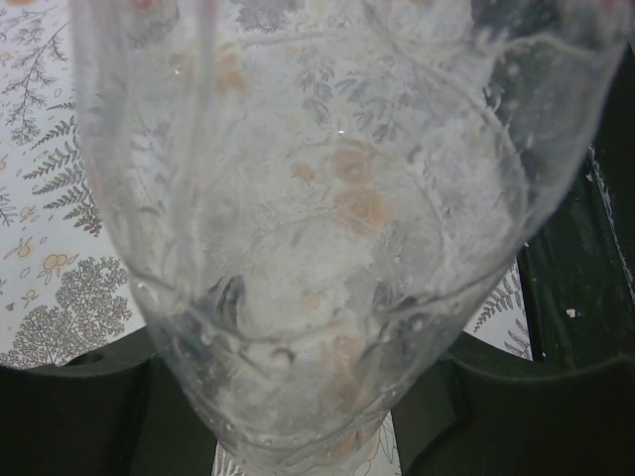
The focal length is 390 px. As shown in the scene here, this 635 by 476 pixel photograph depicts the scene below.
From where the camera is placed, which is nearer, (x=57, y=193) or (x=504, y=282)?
(x=504, y=282)

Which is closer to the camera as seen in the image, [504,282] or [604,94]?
[504,282]

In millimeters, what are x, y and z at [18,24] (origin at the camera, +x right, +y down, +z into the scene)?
(-293, -218, 387)

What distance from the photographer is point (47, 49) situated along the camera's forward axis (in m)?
0.370

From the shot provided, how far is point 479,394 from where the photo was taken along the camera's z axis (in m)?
0.061

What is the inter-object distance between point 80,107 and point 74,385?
0.351 meters

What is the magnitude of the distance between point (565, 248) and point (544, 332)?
0.065 m

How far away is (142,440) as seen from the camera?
0.234 feet

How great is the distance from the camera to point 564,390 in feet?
0.140

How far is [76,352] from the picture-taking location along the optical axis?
0.245m

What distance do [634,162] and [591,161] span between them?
0.102ft

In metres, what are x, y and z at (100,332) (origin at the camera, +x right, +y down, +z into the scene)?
(-0.135, 0.059, 0.250)

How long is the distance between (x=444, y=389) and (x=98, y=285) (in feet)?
0.836

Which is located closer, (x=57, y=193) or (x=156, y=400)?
(x=156, y=400)

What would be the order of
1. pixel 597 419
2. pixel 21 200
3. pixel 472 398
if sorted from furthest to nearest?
pixel 21 200 → pixel 472 398 → pixel 597 419

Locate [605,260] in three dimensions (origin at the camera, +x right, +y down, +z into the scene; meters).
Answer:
(0.203, 0.013, 0.263)

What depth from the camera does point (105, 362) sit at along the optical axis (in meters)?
0.070

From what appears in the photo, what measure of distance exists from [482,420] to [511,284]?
0.726 ft

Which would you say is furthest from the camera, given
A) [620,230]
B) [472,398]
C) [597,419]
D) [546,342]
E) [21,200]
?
[21,200]

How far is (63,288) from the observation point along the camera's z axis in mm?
264

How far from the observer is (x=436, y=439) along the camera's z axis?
3.18 inches

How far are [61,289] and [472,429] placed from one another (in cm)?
28.0

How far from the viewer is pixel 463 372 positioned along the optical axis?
0.218 feet
